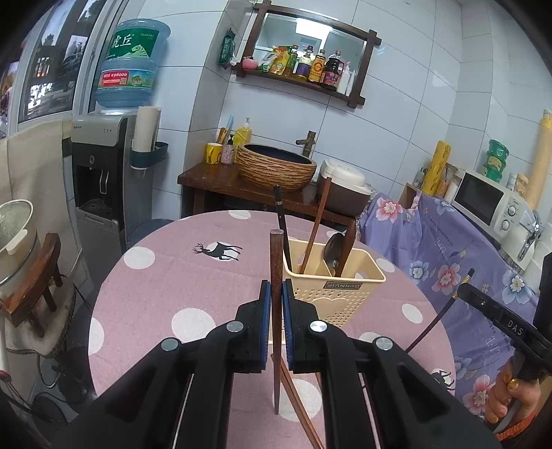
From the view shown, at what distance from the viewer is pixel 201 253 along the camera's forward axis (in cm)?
43.8

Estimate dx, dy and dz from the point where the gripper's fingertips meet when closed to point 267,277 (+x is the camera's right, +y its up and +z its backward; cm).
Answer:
(-1.8, -5.9, -29.9)

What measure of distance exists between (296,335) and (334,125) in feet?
4.14

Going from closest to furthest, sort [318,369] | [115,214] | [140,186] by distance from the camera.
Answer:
[318,369] < [115,214] < [140,186]

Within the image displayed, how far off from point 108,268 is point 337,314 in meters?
1.05

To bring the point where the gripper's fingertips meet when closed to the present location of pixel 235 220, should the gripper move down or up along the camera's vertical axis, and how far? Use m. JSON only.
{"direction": "up", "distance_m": 0.068}

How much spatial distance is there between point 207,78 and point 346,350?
1025 mm

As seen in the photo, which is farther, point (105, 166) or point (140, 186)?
point (140, 186)

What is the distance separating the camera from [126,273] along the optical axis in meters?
0.32

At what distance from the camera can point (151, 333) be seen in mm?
248

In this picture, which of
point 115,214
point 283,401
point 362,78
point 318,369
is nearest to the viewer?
point 318,369

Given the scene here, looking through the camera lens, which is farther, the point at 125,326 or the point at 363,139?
the point at 363,139

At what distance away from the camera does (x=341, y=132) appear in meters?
1.12

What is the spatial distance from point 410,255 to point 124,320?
3.749ft

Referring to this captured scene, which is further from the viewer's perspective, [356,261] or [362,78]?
[362,78]

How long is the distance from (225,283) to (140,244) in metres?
0.21

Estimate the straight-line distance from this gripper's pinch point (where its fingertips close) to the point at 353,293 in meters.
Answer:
0.16

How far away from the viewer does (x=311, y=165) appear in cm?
88.9

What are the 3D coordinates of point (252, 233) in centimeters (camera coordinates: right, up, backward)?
(-6.4, -0.5, -56.2)

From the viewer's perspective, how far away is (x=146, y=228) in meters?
0.84

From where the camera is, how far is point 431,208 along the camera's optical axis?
94.9 cm

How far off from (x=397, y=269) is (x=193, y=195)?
960mm

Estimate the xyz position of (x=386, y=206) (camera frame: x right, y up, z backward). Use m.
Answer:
(0.501, 0.119, -0.867)

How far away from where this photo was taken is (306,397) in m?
0.23

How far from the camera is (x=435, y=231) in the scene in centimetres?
88.6

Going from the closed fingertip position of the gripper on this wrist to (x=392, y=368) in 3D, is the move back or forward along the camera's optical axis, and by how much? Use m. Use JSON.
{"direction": "back", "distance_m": 0.081}

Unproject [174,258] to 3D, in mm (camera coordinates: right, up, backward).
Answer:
(-211, -54, -400)
